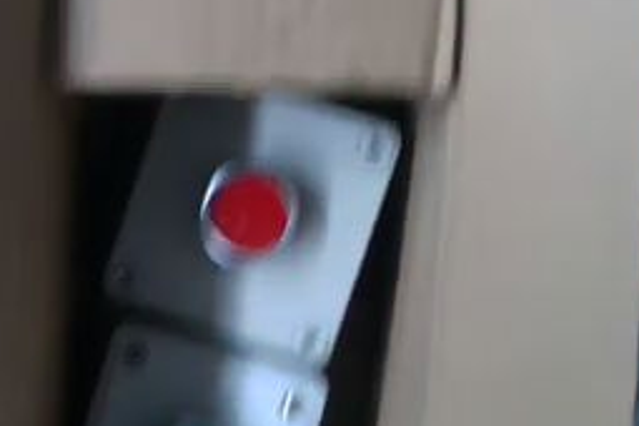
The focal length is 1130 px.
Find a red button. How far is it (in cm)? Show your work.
Position in the image: (249, 209)
Edge pixels: (223, 182), (279, 239)
Apparent size = sqrt((279 - 223)^2 + (239 - 182)^2) = 80 px
True size: about 2.3 cm
Distance = focal length * true size / apparent size = 1130 * 2.3 / 80 = 32.5 cm
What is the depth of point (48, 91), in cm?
30.2
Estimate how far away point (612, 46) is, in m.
0.258
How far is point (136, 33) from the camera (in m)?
0.295
